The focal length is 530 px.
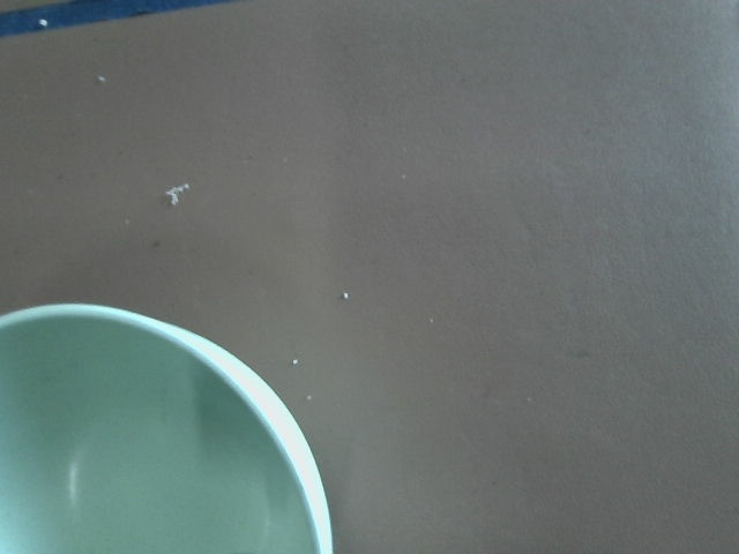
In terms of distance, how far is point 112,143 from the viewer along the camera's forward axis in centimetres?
20.1

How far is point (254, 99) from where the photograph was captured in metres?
0.19

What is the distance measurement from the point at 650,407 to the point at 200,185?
171mm

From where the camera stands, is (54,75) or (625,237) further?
(54,75)

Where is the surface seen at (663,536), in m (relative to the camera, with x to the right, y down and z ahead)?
(0.093, 0.083, 0.169)

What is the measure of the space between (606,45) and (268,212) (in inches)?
5.03

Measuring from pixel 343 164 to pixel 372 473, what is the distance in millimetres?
108

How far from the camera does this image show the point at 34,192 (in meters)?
0.20

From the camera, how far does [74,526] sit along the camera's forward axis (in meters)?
0.18

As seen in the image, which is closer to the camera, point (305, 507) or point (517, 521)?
point (305, 507)

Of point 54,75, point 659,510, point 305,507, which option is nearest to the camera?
point 305,507

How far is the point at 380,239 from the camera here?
0.18 metres

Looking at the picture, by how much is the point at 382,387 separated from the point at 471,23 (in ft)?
0.42

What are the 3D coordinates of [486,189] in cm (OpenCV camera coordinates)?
(3.9, -2.9, 18.1)

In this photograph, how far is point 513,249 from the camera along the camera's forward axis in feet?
0.59

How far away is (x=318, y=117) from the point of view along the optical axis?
0.19 m

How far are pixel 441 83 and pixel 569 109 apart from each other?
44 mm

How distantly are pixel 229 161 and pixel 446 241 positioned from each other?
0.08 meters

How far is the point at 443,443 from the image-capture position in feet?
0.59

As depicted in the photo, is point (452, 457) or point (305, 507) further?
point (452, 457)

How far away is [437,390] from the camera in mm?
181

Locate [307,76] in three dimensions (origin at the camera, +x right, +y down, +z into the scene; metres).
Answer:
(-0.023, -0.071, 0.191)

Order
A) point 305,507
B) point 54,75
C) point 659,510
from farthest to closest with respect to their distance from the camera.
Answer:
point 54,75 → point 659,510 → point 305,507
